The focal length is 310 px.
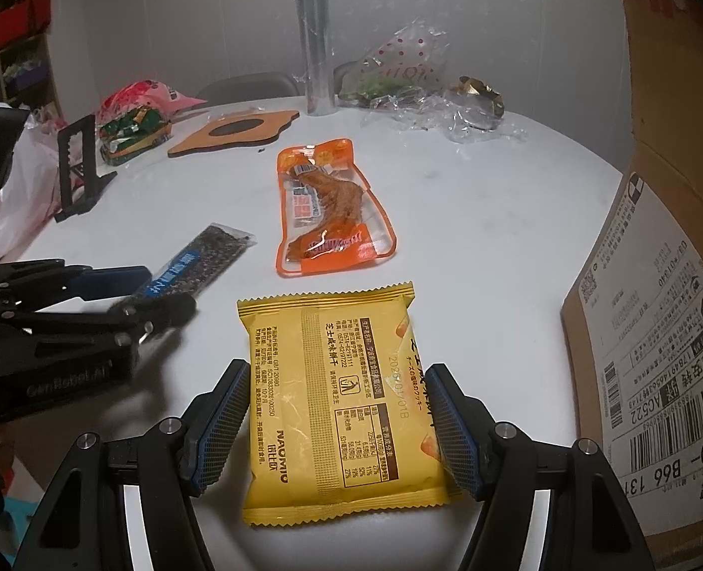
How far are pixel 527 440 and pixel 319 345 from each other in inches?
3.26

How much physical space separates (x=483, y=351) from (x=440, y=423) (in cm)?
6.2

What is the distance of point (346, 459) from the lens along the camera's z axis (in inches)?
3.70

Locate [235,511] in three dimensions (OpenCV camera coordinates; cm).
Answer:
(-4.4, 8.8, 9.0)

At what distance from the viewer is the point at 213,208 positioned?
254mm

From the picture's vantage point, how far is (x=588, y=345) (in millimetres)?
116

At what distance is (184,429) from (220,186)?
0.273 meters

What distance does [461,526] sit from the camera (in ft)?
0.281

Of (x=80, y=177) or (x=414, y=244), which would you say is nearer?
(x=414, y=244)

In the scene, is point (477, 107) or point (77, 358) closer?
point (77, 358)

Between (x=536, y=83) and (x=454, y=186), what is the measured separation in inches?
39.98

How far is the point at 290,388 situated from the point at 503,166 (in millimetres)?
343

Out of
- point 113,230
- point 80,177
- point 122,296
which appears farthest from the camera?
point 80,177

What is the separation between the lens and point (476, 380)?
0.436 ft

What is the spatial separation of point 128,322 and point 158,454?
0.072 m

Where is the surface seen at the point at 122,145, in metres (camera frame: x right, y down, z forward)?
(-0.407, -0.255, 0.400)

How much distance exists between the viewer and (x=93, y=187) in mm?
299

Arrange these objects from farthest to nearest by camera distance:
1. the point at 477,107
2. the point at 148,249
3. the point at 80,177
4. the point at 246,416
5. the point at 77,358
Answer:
the point at 477,107 → the point at 80,177 → the point at 148,249 → the point at 246,416 → the point at 77,358

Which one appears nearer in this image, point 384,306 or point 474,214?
point 384,306

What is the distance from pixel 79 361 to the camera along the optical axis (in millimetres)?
72

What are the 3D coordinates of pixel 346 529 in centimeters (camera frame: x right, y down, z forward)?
(0.0, 9.0, 8.8)

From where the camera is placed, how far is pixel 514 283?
17.8 cm

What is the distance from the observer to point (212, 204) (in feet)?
0.850
